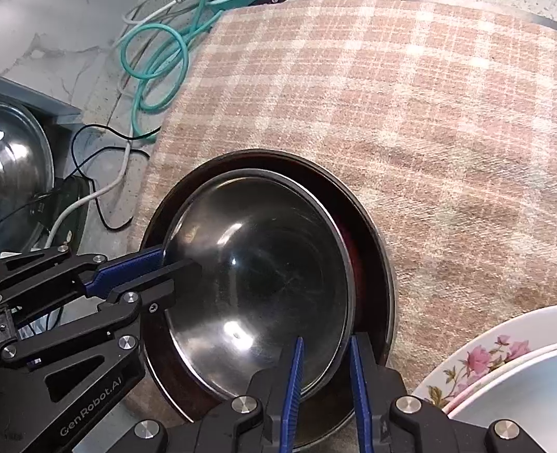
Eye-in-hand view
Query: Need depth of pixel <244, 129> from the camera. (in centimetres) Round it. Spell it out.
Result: Twenty-four centimetres
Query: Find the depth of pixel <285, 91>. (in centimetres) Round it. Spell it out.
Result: Twenty-three centimetres
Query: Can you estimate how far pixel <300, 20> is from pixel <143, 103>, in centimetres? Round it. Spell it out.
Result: Twenty-three centimetres
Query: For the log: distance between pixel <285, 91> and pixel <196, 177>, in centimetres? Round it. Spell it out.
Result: Eleven centimetres
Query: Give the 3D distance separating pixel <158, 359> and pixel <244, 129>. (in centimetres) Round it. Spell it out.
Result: Seventeen centimetres
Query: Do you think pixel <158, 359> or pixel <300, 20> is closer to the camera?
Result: Pixel <158, 359>
